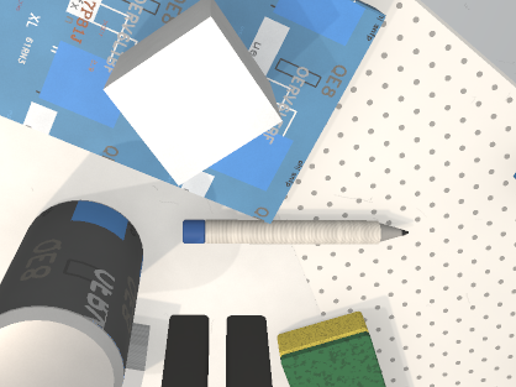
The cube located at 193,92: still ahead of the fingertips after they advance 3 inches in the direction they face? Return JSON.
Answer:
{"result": true}
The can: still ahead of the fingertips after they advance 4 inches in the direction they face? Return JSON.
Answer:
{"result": true}
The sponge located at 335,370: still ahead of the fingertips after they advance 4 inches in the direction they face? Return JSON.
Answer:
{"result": true}
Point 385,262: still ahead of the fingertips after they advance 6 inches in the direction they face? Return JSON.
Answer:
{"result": true}
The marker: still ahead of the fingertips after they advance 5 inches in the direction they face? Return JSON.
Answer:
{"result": true}
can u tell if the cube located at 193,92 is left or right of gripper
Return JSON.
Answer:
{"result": "left"}
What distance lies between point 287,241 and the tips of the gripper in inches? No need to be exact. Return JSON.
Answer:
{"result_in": 11}
